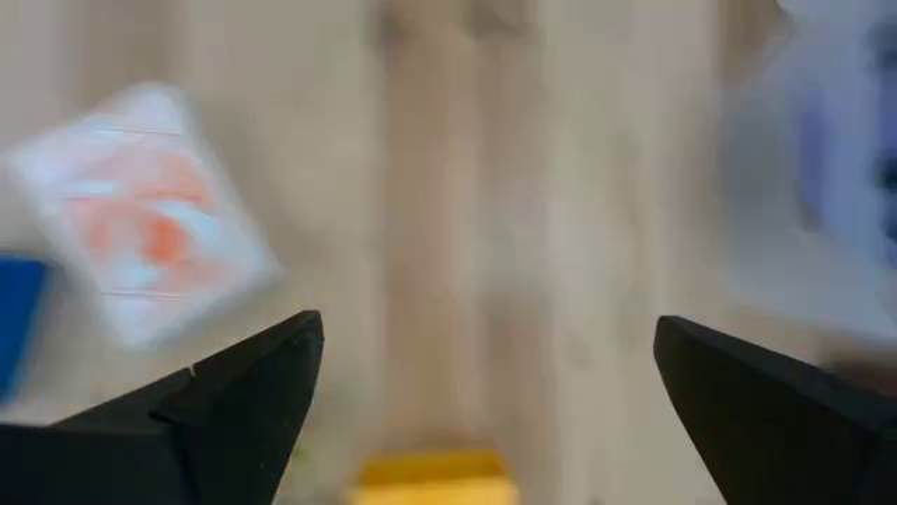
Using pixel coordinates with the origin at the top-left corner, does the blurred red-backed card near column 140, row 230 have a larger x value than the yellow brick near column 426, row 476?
no
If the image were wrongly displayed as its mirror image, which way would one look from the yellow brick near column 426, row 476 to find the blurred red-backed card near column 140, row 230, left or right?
right
